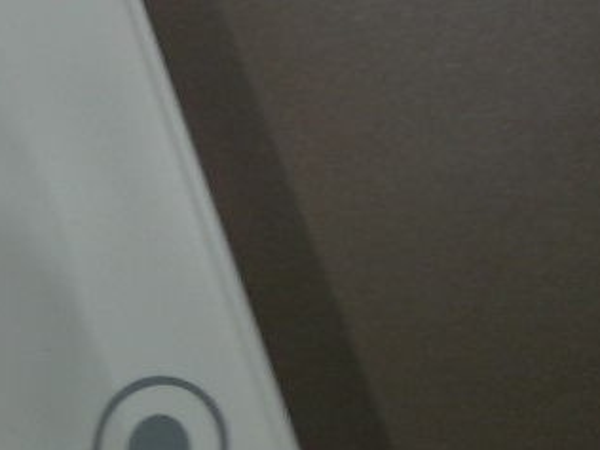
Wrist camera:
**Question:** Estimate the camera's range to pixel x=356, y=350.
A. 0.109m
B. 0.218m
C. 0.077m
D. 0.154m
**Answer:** B

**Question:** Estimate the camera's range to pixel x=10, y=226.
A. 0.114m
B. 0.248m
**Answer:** B

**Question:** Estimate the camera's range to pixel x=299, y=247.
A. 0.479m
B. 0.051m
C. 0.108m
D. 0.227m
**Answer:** D

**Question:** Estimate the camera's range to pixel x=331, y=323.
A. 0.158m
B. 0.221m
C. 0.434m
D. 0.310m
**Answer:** B

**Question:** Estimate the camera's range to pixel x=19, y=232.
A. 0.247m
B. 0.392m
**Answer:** A

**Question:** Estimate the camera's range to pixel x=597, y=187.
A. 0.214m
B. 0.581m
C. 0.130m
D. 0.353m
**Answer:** A

